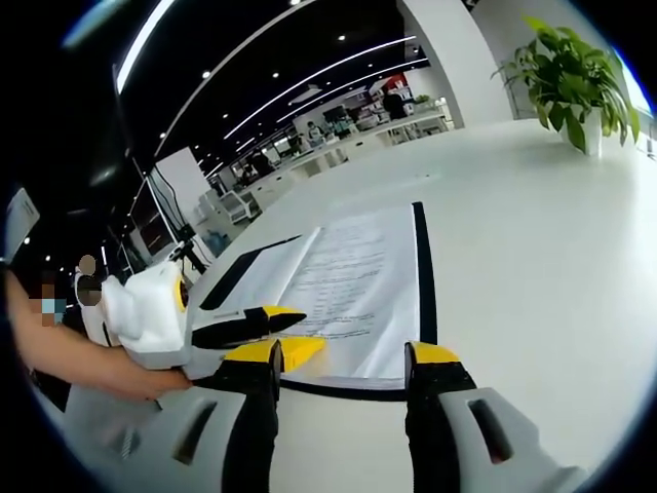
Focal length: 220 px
Hey, which is nearer the camera, the spot at (x=294, y=228) or the spot at (x=326, y=85)? Return JSON.
Answer: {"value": "spot at (x=294, y=228)"}
Which would the camera see as farther away: the spot at (x=424, y=118) or the spot at (x=168, y=138)? Return JSON.
Answer: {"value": "spot at (x=168, y=138)"}
Camera-wise, the spot at (x=435, y=188) or the spot at (x=464, y=118), which is closer? Return JSON.
Answer: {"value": "spot at (x=435, y=188)"}
How far does the spot at (x=351, y=110) lie from the point of view of this shot? Give it in centimeters. Return JSON.
Answer: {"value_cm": 430}
